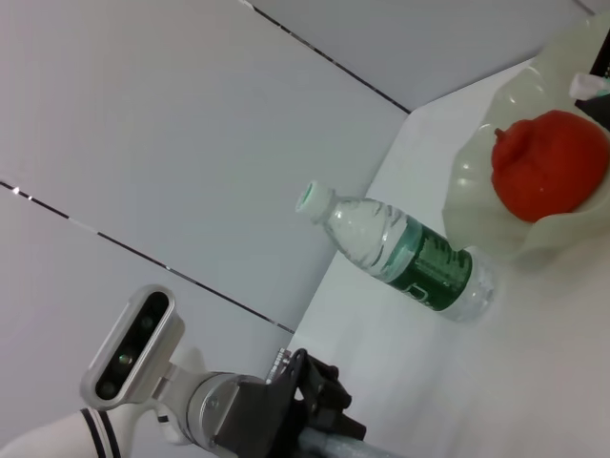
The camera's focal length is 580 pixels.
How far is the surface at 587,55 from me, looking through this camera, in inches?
18.4
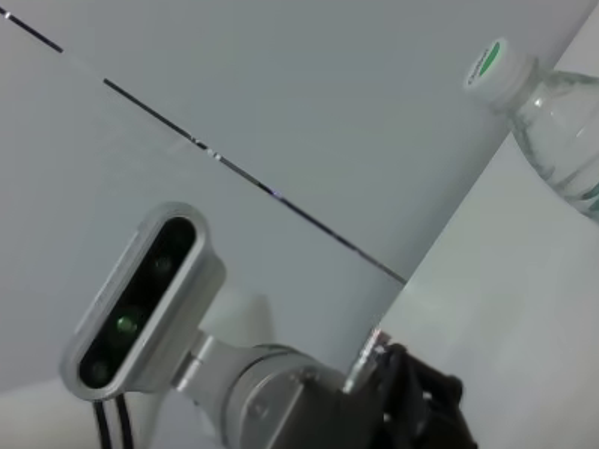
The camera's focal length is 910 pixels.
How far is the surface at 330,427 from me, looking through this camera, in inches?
14.0
